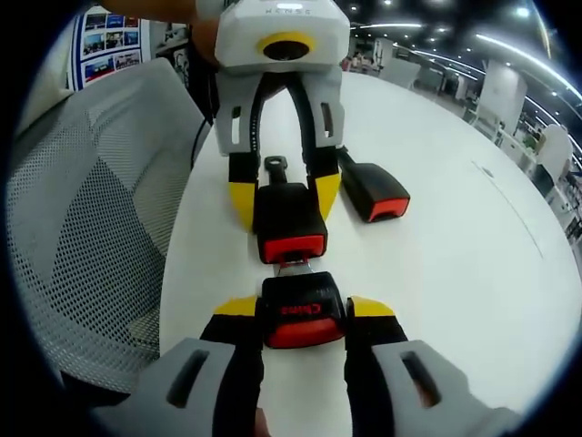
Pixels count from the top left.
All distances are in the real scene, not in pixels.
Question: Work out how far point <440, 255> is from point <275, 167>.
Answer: Around 0.211m.

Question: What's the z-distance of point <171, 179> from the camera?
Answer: It's about 0.209m away.

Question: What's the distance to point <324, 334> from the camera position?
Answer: Point <324, 334> sits about 0.099m away.

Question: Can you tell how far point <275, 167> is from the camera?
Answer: I'd estimate 0.218m.

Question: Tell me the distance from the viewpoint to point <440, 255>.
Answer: 0.161m from the camera.

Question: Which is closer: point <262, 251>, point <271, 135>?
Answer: point <262, 251>

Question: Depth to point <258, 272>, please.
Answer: 0.146m or so.

